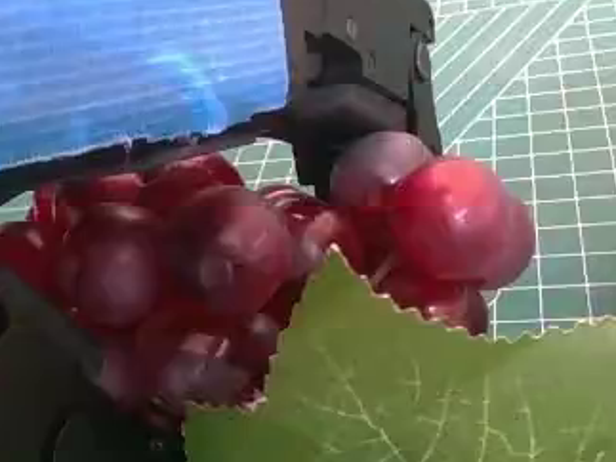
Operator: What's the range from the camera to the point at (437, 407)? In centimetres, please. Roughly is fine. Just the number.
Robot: 8
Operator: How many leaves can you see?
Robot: I can see one leaf.
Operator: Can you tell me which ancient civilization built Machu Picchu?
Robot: Machu Picchu was built by the Inca civilization, in the 15th century.
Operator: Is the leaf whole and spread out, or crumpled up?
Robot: The part of the leaf I can see is spread out rather than crumpled.
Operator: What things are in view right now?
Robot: I can see a bunch of red grapes, a green leaf, a green mat with white grid lines, black gripper parts and a bright blue panel.
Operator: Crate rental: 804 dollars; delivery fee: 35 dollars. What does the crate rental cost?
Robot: The crate rental costs 804 dollars.
